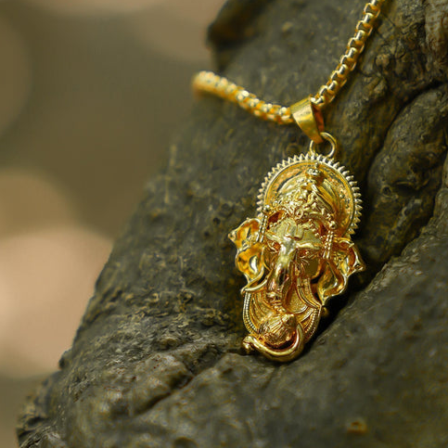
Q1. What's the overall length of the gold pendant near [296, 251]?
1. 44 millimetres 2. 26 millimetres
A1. 1.

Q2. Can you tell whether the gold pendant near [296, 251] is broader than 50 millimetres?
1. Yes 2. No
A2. 2.

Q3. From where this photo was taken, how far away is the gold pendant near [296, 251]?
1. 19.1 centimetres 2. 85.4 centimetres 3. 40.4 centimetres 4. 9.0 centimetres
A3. 1.

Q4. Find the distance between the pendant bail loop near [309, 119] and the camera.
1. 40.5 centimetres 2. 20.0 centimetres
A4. 2.

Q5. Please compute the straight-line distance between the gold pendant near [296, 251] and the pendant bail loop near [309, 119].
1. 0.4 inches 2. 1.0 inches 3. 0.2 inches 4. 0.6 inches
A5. 2.

